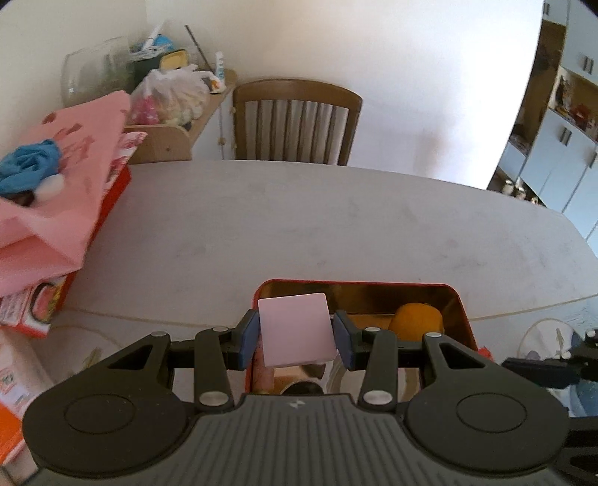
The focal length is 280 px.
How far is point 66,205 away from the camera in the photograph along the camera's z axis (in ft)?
0.58

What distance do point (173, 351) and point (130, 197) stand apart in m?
0.39

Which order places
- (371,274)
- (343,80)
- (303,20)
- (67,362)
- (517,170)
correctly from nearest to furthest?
(67,362), (371,274), (303,20), (343,80), (517,170)

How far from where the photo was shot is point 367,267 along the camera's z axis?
12.88 inches

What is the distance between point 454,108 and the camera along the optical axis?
96.1cm

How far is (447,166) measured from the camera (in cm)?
117.8

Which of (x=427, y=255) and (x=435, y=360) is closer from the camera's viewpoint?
(x=435, y=360)

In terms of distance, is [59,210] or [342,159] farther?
[342,159]

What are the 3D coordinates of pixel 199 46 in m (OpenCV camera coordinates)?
(-0.324, -0.682, 0.717)

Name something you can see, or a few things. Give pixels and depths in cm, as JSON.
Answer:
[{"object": "wooden chair", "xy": [295, 120], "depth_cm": 97.4}]

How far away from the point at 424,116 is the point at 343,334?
1.19 m

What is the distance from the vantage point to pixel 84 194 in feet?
0.65

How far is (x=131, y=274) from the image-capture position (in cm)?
28.9

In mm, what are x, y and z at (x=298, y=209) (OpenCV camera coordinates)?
(5, -56, 391)

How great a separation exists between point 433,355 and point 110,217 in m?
0.43

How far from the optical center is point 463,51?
0.76 m

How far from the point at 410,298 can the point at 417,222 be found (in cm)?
19.0

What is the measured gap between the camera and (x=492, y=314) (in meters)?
0.28
